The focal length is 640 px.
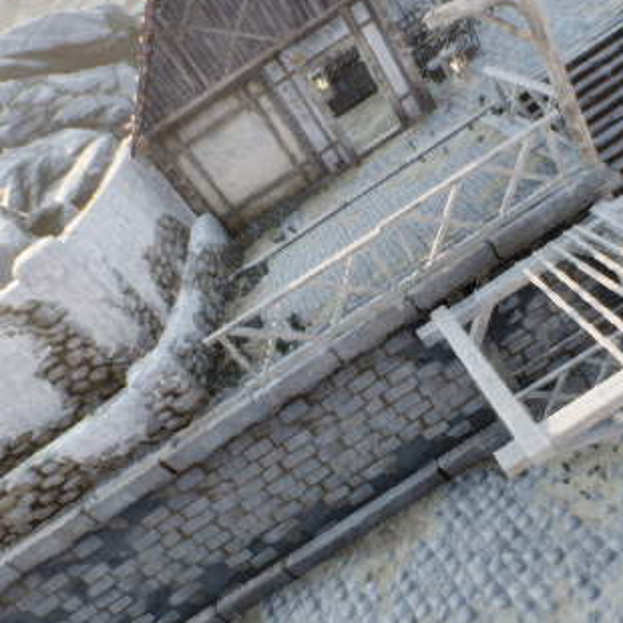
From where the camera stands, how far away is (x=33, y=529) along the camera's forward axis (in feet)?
35.5

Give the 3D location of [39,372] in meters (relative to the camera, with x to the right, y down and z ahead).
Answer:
(-4.16, 0.95, 10.63)

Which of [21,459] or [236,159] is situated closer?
[21,459]

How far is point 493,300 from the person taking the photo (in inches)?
353

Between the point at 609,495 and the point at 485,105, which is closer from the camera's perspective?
the point at 609,495

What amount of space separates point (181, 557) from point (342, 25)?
10738mm

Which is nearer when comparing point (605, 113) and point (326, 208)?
point (605, 113)

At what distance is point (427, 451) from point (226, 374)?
141 inches

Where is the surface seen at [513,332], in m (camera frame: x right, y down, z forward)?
(3.33, 0.34, 10.17)

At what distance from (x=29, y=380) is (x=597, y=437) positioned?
847cm

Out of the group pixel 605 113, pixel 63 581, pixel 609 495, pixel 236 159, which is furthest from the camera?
pixel 236 159

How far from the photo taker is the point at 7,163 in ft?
80.2

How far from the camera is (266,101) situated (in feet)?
45.6

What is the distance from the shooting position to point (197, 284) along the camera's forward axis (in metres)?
12.5

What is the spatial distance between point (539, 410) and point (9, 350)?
845 cm

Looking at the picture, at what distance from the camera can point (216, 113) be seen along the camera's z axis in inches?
547

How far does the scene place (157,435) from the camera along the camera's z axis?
10392 millimetres

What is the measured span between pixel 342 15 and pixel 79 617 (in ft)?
40.3

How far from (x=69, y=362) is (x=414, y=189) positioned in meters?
6.70

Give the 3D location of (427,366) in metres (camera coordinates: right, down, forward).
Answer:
(1.92, 0.89, 10.26)

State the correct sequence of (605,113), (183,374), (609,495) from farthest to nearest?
(605,113), (183,374), (609,495)

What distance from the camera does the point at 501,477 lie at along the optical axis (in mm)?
10282

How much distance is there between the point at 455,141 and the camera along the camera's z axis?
499 inches
